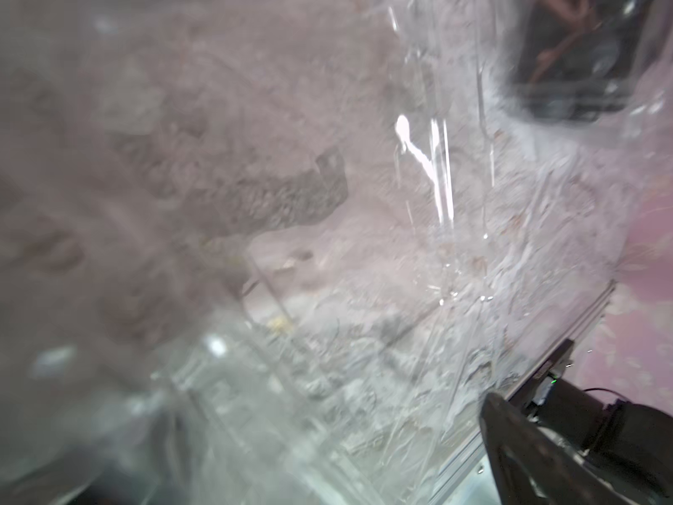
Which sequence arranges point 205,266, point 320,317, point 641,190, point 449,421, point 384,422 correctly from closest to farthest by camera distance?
1. point 205,266
2. point 320,317
3. point 384,422
4. point 449,421
5. point 641,190

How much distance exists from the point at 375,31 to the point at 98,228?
0.314 feet

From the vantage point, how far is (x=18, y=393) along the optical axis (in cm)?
7.0

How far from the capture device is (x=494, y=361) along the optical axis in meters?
0.26

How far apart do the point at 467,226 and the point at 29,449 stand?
0.19 m

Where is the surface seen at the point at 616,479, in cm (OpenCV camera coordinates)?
(28.4, 21.5, 28.2)

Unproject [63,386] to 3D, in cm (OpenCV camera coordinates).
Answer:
(-7.0, 3.2, 7.4)

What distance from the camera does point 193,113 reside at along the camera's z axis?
0.07m

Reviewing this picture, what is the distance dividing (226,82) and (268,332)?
76 mm

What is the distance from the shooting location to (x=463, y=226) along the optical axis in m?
0.16

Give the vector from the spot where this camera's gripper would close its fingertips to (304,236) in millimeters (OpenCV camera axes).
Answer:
(-14, -55, 5)

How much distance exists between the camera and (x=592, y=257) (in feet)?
1.16

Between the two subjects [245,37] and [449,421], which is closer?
[245,37]

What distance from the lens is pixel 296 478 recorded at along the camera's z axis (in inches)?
5.64

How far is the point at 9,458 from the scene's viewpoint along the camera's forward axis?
0.239ft

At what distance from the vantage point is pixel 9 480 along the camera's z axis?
7.4 centimetres

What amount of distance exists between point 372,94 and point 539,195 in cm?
17.3

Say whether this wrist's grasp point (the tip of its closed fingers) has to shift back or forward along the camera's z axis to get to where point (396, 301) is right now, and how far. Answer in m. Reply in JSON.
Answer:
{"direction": "forward", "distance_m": 0.049}

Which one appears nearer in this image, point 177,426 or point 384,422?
point 177,426

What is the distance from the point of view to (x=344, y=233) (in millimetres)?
111

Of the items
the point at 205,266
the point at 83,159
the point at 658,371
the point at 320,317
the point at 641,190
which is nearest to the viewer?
the point at 83,159

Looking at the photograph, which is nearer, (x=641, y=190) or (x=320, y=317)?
(x=320, y=317)

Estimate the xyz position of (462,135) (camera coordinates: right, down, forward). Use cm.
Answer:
(6.0, -5.2, 13.3)

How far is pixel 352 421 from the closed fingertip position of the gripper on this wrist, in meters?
0.07

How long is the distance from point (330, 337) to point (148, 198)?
84 mm

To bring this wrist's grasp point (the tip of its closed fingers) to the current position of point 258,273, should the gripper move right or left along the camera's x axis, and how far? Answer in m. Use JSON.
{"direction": "left", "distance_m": 0.028}

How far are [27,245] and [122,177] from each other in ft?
0.07
